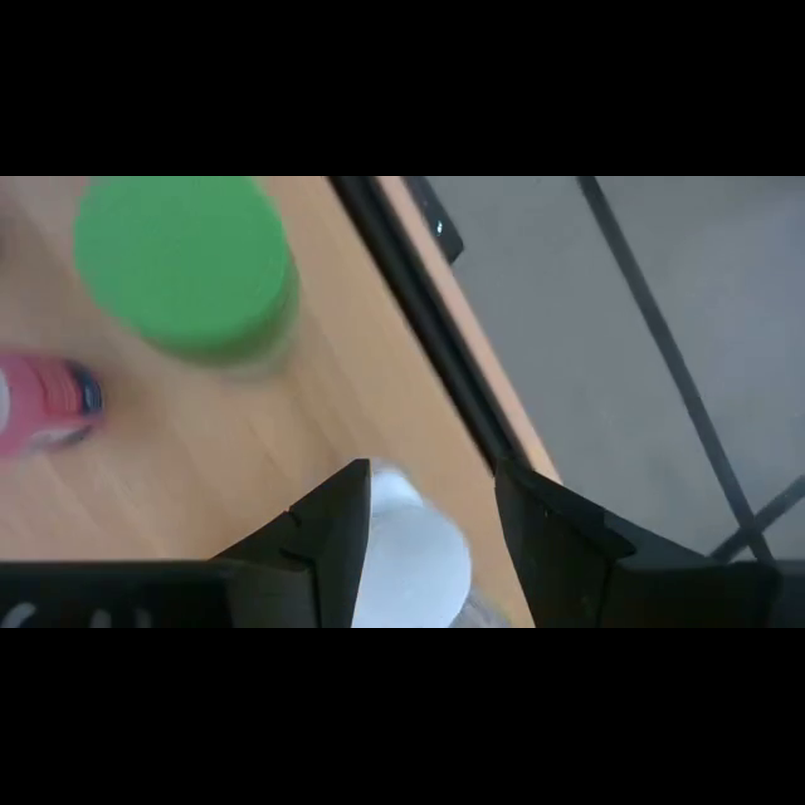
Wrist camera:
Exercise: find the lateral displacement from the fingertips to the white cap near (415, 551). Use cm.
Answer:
left by 0.6 centimeters
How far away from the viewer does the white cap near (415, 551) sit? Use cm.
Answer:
about 11.5 centimeters
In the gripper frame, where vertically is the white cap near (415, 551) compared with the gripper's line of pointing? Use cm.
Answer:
down by 2.4 centimeters
